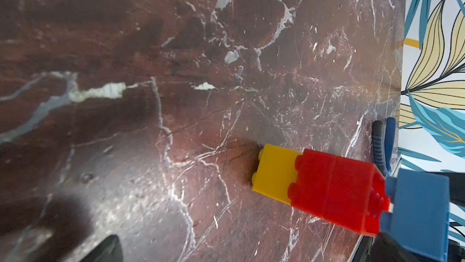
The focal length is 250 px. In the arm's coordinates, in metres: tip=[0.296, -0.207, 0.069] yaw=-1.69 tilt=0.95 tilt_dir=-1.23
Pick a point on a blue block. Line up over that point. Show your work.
Blue block: pixel (418, 193)
Spot straight below the gripper: (164, 201)
Error right in the picture ≈ 0.061 m
Error up in the picture ≈ 0.010 m
Picture right, in the arm's axes = (cos(yaw), sin(yaw)) = (cos(-1.69), sin(-1.69)) = (-0.119, -0.993)
Picture up, in the arm's axes = (-sin(yaw), cos(yaw)) = (0.993, -0.119)
Move = error right × picture right + error up × picture up = 0.061 × (-0.119, -0.993) + 0.010 × (0.993, -0.119) = (0.003, -0.062) m
Goal = tip + move = (0.296, -0.207) + (0.003, -0.062) = (0.299, -0.269) m
Length of the move = √(0.003² + (-0.062)²) = 0.062 m
Lined up before the move (within 0.02 m)? 0.062 ≥ 0.02, so no
